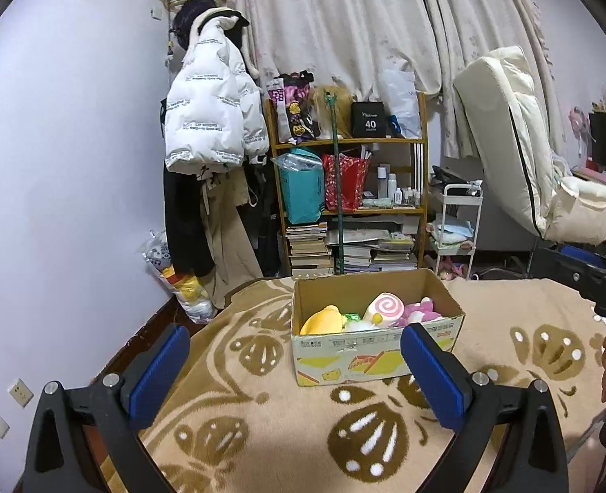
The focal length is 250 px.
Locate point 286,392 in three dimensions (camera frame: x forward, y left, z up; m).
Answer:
(0.335, 0.023, -0.219)

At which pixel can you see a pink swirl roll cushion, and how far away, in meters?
(384, 309), 0.381 meters

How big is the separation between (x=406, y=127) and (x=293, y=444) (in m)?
1.153

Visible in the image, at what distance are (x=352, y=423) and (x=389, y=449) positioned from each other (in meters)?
0.066

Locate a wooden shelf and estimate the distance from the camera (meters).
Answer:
(381, 211), 1.116 meters

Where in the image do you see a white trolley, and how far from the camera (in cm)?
(459, 227), 100.8 cm

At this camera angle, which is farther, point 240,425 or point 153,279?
point 153,279

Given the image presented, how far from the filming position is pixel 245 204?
1.190 m

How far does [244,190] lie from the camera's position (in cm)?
112.4

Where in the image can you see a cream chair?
(516, 149)

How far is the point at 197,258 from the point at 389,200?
3.000 feet

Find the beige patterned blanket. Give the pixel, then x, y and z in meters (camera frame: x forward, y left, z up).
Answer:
(258, 395), at (0.339, 0.067, -0.230)

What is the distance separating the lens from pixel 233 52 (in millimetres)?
811

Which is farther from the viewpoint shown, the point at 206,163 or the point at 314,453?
the point at 206,163

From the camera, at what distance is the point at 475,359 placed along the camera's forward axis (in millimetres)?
331

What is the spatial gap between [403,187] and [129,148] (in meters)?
1.385

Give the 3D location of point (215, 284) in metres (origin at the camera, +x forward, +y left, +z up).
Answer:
(1.145, 0.417, -0.180)

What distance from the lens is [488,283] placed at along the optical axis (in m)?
0.525

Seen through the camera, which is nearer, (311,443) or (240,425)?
(311,443)

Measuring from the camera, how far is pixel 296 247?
47.83 inches

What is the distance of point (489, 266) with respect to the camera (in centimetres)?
128.1

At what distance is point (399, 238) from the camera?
119.0cm

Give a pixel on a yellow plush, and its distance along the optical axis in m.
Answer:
[323, 320], 0.369 m
